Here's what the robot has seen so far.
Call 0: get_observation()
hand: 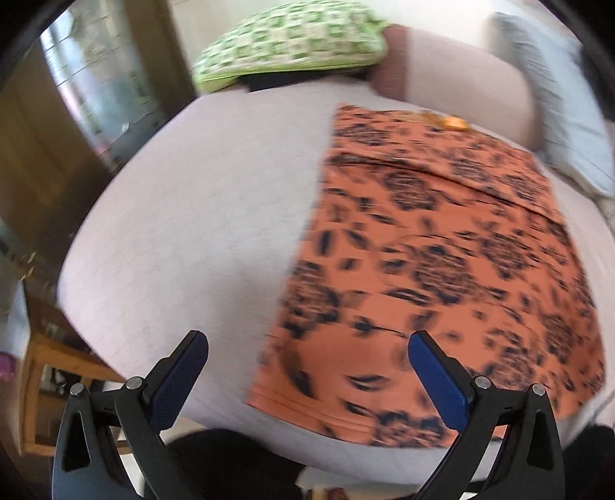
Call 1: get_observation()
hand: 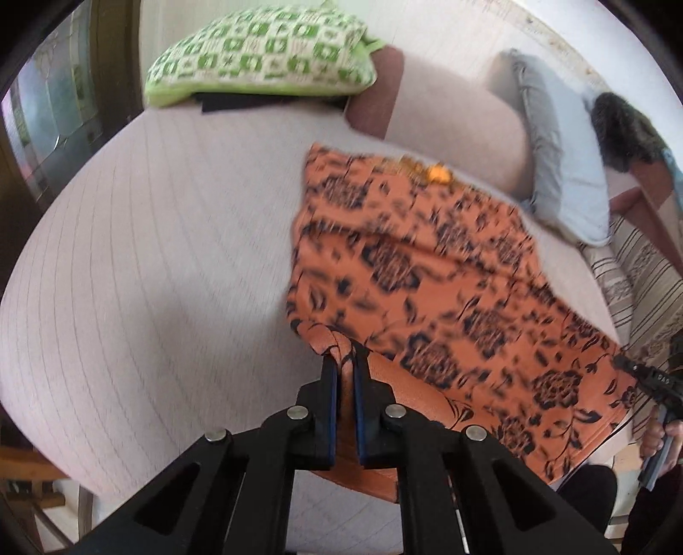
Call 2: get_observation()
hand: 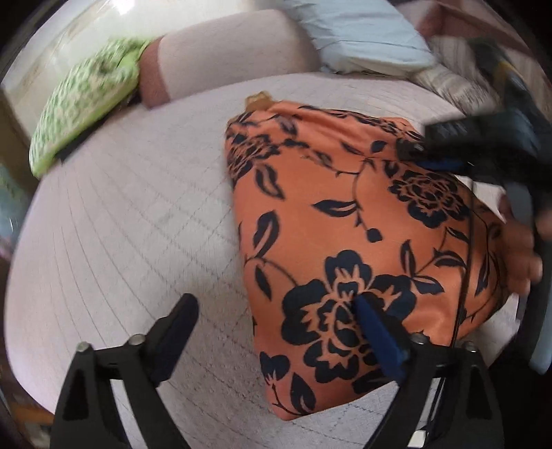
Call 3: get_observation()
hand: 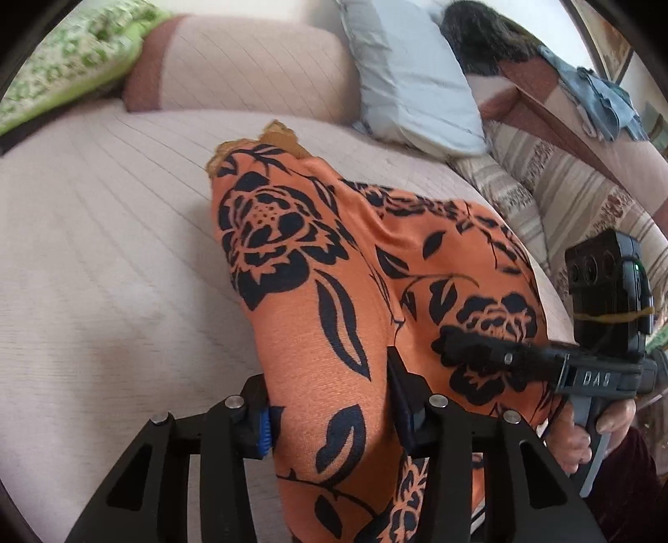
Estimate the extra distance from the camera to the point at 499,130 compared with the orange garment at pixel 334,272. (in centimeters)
45.2 cm
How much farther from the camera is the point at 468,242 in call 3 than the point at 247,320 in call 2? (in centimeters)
2.6 cm
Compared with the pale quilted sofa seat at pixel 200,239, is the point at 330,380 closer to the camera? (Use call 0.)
yes
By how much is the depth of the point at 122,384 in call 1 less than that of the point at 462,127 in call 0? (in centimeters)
13.4 cm
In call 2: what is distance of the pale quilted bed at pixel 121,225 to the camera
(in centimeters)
21.9 cm
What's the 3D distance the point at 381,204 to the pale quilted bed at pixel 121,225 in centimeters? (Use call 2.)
28.1 cm
